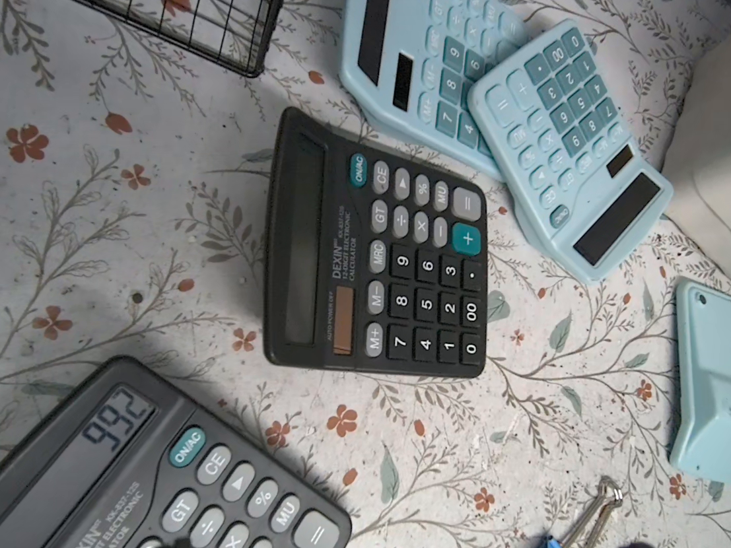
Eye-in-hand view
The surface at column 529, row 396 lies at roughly 29 centimetres from the camera.
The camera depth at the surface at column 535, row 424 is 29 centimetres.
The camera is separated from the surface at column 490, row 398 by 28 centimetres.
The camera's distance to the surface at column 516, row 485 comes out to 27 centimetres.
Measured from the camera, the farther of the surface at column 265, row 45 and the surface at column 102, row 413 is the surface at column 265, row 45.
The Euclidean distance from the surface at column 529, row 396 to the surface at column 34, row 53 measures 32 centimetres.
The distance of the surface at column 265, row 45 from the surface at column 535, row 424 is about 27 centimetres.
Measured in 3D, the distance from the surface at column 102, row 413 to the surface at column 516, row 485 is 24 centimetres.
